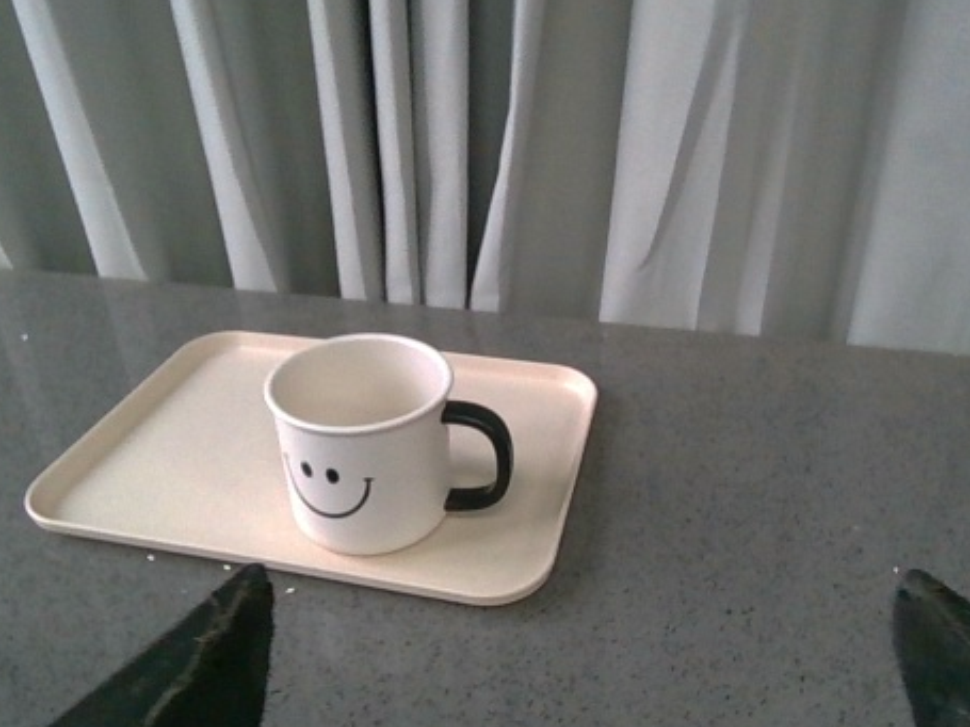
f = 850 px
teleop here, will the mug at (361, 444) fit between the pads at 200 mm open? (yes/no)
yes
need distance the mug at (361, 444) to the pink plate at (154, 467)
A rough figure will do.
192 mm
closest to cam between the mug at (361, 444) and the pink plate at (154, 467)?
the mug
